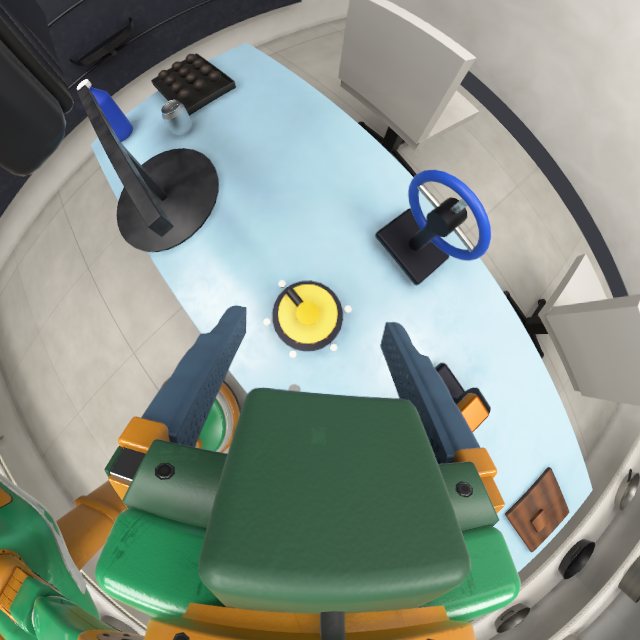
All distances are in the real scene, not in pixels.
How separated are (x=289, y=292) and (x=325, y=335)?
85 millimetres

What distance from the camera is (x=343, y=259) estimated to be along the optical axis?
55.0 centimetres

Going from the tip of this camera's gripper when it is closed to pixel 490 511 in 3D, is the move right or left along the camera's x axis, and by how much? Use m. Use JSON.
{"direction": "right", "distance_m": 0.041}

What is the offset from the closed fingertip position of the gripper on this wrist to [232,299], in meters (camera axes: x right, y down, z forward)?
(-0.164, -0.043, 0.366)

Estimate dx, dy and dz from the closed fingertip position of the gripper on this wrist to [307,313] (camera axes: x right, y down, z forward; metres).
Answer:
(-0.016, -0.014, 0.263)

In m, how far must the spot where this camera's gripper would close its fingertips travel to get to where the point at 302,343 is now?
0.315

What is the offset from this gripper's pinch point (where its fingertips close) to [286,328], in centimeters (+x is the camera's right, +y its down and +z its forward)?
(-4.8, 0.9, 26.9)

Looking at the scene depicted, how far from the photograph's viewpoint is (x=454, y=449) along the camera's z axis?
78mm

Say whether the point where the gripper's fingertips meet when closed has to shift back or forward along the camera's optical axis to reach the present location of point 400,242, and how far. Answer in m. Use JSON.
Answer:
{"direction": "forward", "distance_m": 0.359}

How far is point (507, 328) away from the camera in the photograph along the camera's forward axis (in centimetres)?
56.1

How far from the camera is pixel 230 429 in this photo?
1.124 metres

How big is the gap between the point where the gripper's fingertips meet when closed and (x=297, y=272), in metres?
0.389

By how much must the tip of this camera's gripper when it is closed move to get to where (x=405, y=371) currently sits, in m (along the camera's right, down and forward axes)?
(0.041, 0.019, -0.044)

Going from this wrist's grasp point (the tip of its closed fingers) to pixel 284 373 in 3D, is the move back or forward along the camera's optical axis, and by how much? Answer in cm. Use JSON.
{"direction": "forward", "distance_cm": 36.3}

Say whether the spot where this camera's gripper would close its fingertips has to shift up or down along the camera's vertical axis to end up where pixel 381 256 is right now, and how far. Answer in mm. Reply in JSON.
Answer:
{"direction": "up", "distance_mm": 129}

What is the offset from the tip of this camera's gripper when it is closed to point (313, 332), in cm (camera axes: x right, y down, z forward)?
(-0.7, 1.5, 27.0)

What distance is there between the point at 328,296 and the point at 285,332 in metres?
0.086

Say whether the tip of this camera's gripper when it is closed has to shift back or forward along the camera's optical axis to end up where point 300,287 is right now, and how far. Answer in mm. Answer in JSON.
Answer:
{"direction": "forward", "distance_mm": 273}

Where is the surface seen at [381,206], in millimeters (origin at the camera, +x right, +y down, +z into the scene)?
(128, -235, 561)

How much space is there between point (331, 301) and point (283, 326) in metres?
0.083
